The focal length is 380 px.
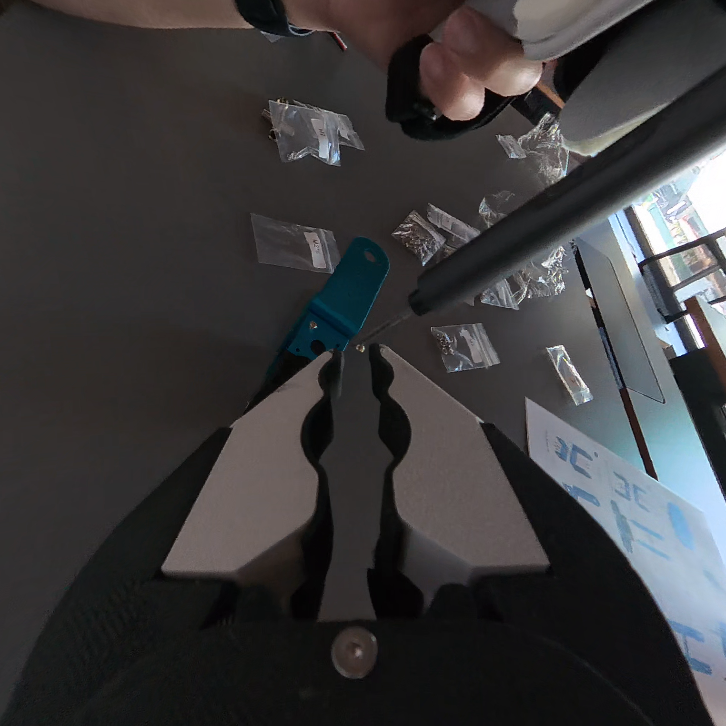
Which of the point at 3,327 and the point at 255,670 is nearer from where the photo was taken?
the point at 255,670

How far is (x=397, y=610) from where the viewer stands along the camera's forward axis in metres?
0.182

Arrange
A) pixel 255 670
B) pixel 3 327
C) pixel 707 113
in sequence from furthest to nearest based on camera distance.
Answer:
pixel 3 327
pixel 707 113
pixel 255 670

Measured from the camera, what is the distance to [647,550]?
31.6cm

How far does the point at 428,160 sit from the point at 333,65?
13.2 cm

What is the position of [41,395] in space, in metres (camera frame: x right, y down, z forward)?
(-0.130, 0.013, 0.154)

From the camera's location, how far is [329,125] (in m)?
0.325

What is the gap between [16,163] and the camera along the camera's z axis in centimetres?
19.2

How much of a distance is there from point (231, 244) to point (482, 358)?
211 millimetres

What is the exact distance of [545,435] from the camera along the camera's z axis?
1.065ft

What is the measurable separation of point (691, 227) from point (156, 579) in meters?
4.583

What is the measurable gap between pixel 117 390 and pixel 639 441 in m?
0.493

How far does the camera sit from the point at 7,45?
21.8cm

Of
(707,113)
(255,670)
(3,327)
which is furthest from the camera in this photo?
(3,327)

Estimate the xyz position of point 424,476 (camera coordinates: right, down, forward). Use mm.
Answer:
(13, 24, 80)

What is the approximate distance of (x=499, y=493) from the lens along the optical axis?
2.99 inches

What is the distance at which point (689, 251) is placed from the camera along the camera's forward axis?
254.6cm

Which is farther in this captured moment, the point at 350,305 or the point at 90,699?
the point at 350,305

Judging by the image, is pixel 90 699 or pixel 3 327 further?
pixel 3 327

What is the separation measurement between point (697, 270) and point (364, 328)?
3211 millimetres

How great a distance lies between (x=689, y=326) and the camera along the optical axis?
2.482 metres

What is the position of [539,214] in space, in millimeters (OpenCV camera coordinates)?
(49, -41, 110)

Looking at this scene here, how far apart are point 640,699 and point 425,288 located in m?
0.110
